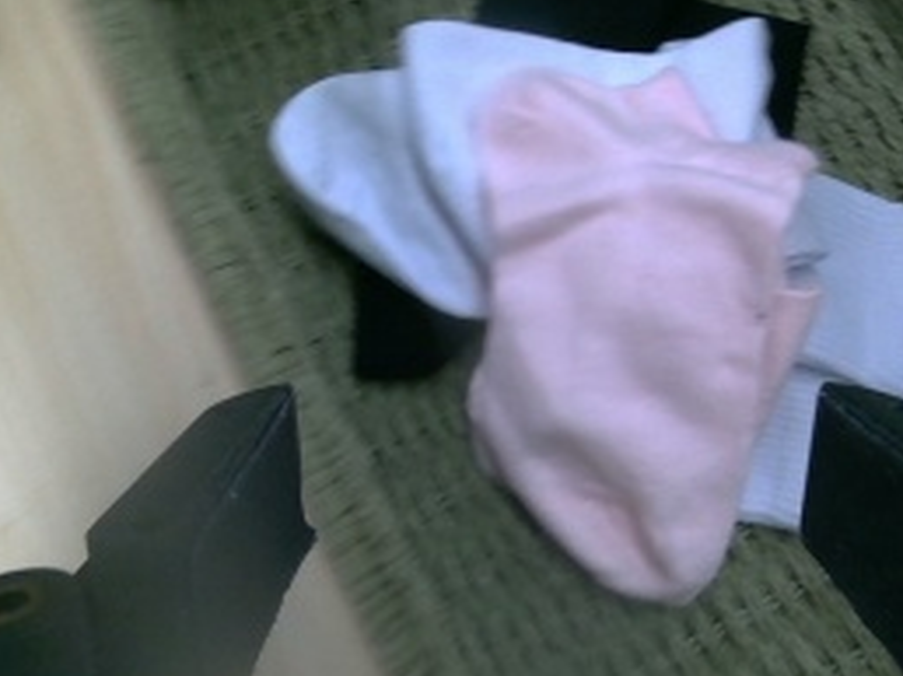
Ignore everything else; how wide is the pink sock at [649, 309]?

Roughly 3.5 in.

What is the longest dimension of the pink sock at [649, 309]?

Roughly 6.3 in.

